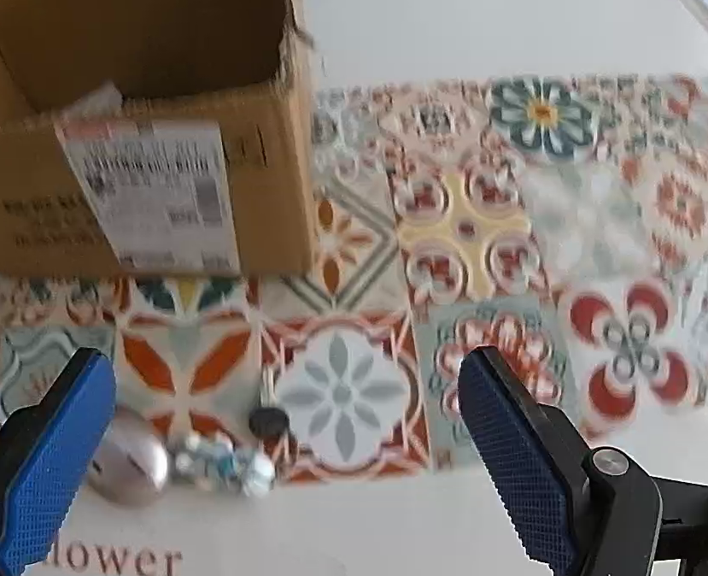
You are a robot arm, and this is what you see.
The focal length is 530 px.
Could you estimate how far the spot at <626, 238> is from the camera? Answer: Around 33.5 centimeters.
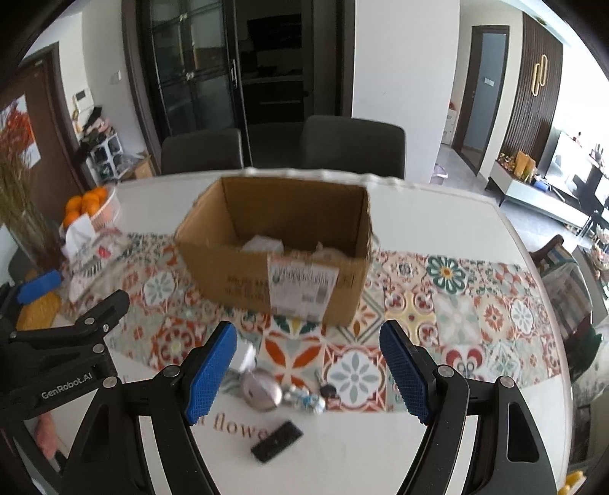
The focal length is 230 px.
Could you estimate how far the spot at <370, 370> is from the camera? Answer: Around 29.4 centimeters.
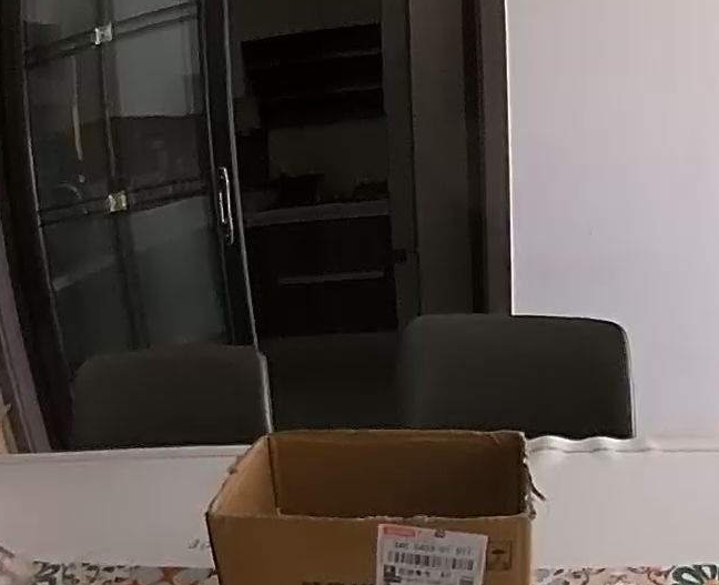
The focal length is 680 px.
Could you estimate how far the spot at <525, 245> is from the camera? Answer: Around 164.1 centimeters.
